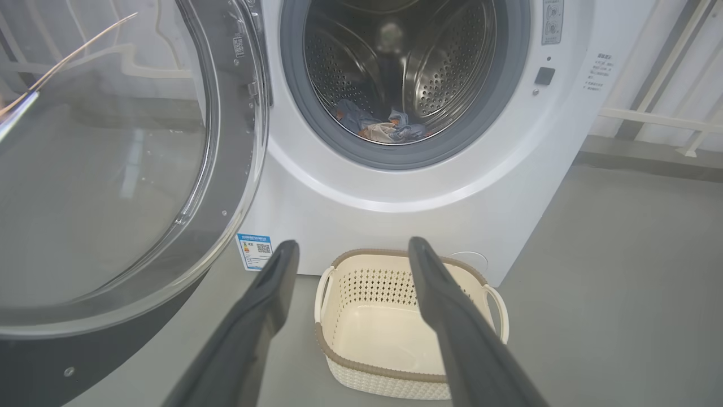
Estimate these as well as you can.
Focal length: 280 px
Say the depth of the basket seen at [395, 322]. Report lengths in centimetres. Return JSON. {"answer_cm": 55}
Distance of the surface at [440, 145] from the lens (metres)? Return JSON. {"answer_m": 0.43}
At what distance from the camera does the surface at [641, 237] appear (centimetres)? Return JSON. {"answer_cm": 78}
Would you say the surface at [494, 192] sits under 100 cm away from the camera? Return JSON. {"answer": true}
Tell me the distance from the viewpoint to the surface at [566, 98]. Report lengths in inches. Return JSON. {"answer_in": 15}
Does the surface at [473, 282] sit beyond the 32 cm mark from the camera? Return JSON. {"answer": true}
